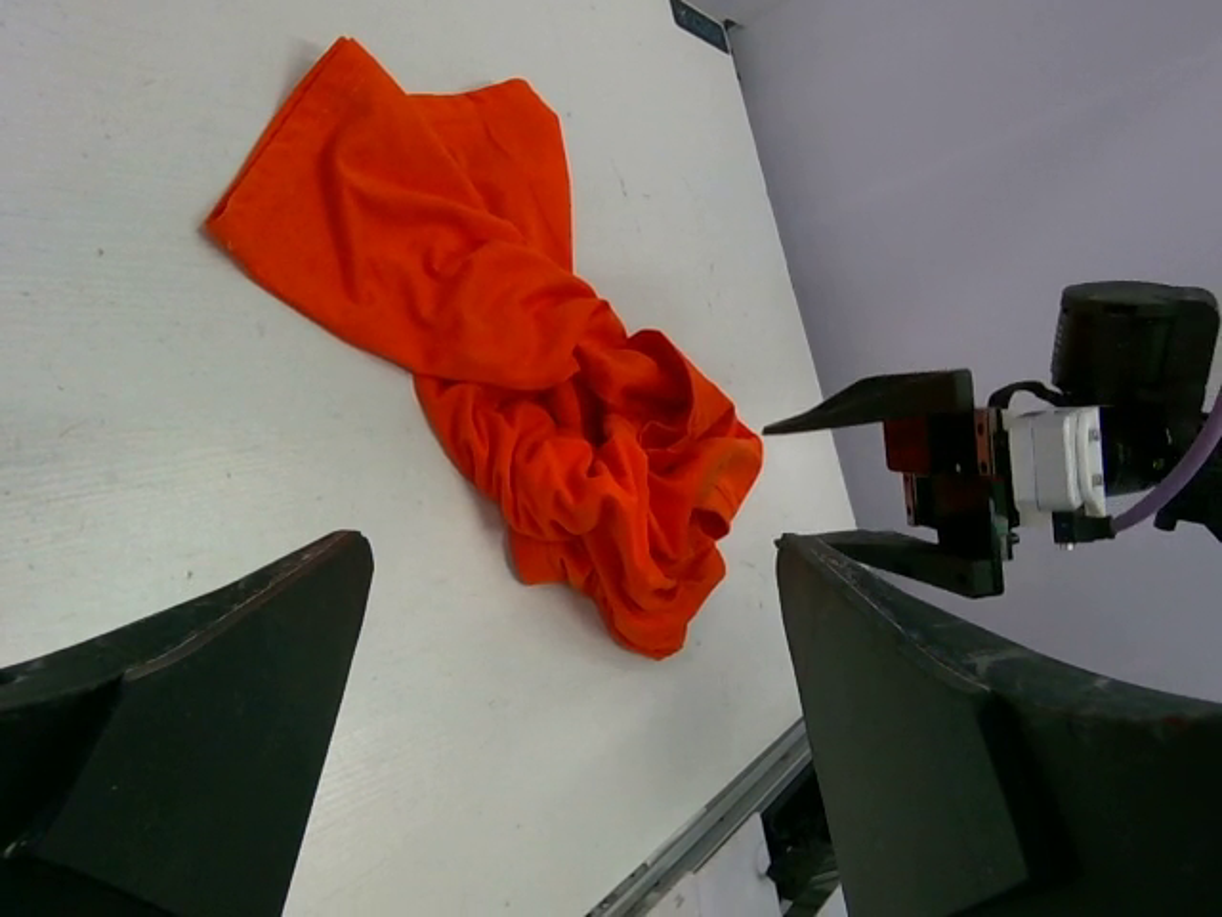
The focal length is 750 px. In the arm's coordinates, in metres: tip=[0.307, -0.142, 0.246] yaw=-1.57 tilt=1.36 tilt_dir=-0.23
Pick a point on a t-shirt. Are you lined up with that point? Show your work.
T-shirt: at (478, 306)
Where the gripper would land, going straight down: (151, 648)
Error right in the image ≈ 0.117 m
Error up in the image ≈ 0.198 m
Image right, in the arm's axes = (cos(yaw), sin(yaw)) = (cos(-1.57), sin(-1.57)) = (0.001, -1.000)
Image up, in the arm's axes = (-sin(yaw), cos(yaw)) = (1.000, 0.001)
Move = error right * image right + error up * image up = 0.117 * (0.001, -1.000) + 0.198 * (1.000, 0.001) = (0.198, -0.117) m
Goal = tip + move = (0.307, -0.142) + (0.198, -0.117) = (0.505, -0.259) m
Distance to move = sqrt(0.198^2 + (-0.117)^2) = 0.230 m
Lined up (within 0.02 m)? 0.230 >= 0.02, so no
